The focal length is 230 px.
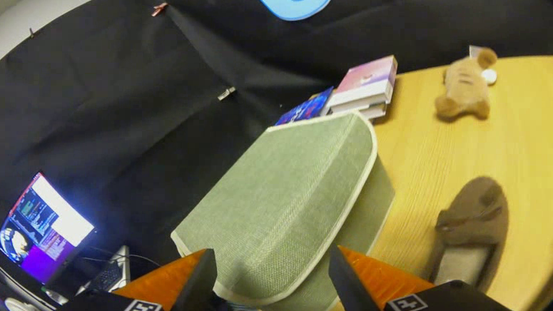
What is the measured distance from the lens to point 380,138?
489mm

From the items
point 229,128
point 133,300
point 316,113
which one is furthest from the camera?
point 229,128

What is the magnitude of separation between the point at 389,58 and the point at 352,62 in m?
0.231

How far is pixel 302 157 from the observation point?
0.857ft

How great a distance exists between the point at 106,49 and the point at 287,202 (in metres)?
1.224

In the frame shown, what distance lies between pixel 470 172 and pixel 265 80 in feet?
3.361

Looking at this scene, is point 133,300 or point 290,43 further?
point 290,43

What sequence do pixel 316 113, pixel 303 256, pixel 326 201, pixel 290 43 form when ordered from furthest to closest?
pixel 290 43, pixel 316 113, pixel 326 201, pixel 303 256

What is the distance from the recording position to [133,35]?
890 millimetres

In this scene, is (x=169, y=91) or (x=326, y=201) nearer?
(x=326, y=201)

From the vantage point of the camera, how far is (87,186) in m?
0.758

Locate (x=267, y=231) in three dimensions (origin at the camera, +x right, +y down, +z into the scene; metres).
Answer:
(-0.007, 0.077, 0.197)

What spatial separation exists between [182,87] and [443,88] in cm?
108.7

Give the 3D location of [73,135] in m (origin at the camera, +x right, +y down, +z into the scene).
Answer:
(-0.876, -0.104, 0.726)

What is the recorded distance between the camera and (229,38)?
986 mm

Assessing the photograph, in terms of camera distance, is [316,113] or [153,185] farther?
[153,185]

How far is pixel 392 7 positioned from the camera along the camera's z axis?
521 millimetres

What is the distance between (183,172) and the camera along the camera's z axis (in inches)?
40.50

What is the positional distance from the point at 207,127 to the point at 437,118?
3.231 feet

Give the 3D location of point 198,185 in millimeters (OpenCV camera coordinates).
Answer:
(-369, 161, 1062)

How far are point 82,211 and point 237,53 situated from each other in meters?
1.134

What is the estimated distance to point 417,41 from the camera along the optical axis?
56.9 cm

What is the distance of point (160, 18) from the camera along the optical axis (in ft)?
3.195
